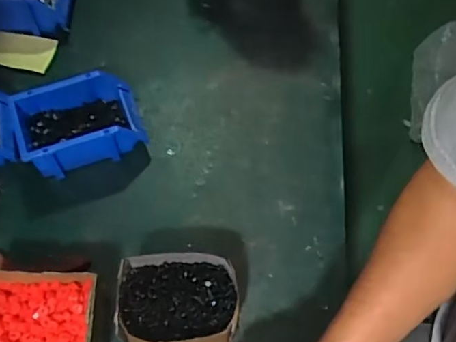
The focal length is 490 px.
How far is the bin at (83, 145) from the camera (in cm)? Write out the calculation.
Endpoints: (16, 143), (137, 107)
True size ≈ 19.2 cm
Size in pixels = sqrt((137 - 16)^2 + (143 - 107)^2) = 126 px
Distance = focal length * true size / size in pixels = 490 * 19.2 / 126 = 74.7 cm
